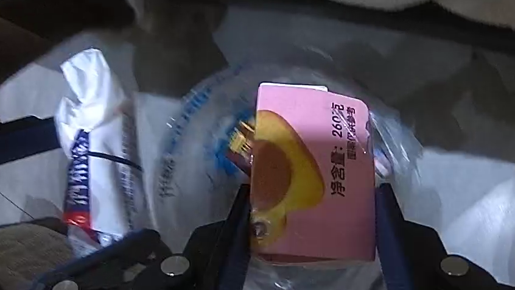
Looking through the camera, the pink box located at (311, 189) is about 4 inches away.
